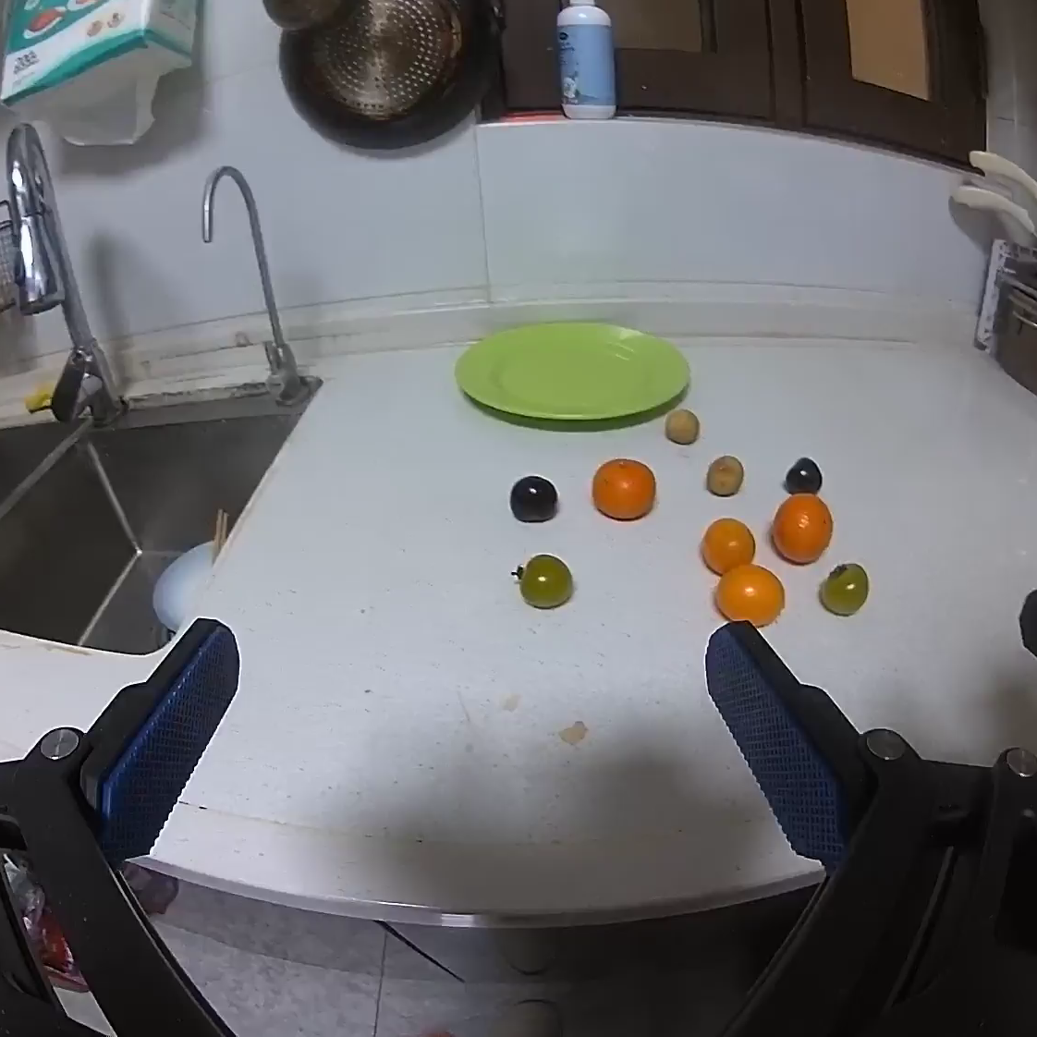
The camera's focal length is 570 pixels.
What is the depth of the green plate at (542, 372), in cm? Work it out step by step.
True size ≈ 21.6 cm
Edges: (456, 371), (688, 371)
Size in the image = 688 − 456 = 232 px
Distance = focal length × true size / size in the image = 570 × 21.6 / 232 = 53.1 cm
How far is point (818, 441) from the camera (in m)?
0.409
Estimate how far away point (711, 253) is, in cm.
57.3
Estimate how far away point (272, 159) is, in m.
0.537
